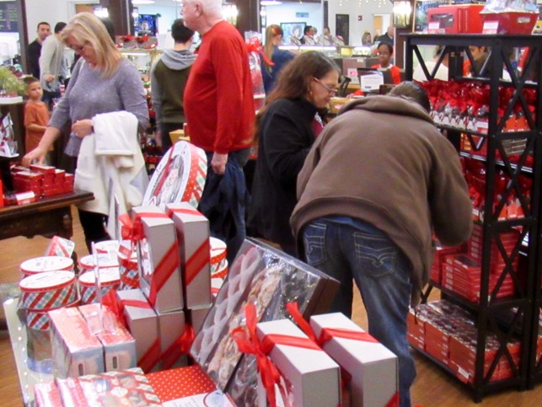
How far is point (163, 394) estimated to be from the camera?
1613mm

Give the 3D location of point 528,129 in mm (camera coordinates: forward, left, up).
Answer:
(3096, -1147, 333)

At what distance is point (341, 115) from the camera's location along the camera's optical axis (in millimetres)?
2535

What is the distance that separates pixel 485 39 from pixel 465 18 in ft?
1.48

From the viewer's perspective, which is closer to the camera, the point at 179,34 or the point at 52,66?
the point at 179,34

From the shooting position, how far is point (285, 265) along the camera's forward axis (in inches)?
62.5

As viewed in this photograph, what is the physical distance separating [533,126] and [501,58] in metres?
0.35

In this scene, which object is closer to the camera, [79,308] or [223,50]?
[79,308]

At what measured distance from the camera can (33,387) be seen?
1.84 m

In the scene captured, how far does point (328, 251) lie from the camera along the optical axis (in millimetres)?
2440

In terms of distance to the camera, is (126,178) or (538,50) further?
(126,178)

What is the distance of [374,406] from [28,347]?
4.42ft

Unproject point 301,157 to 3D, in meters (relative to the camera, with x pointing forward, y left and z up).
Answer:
(3.31, -0.14, 0.21)

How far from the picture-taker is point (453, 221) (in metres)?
2.49

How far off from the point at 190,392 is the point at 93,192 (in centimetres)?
252

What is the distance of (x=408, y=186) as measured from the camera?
2.34m

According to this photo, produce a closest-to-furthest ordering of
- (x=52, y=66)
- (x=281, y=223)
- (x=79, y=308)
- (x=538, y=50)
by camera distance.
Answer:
(x=79, y=308), (x=538, y=50), (x=281, y=223), (x=52, y=66)

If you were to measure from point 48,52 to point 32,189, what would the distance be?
6.01 m

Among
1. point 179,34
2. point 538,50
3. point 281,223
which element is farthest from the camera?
point 179,34

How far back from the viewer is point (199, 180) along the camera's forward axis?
7.99 ft

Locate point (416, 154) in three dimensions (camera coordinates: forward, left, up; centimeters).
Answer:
(235, -49, 16)

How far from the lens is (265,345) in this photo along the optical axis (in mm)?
1239

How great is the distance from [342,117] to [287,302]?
115 centimetres
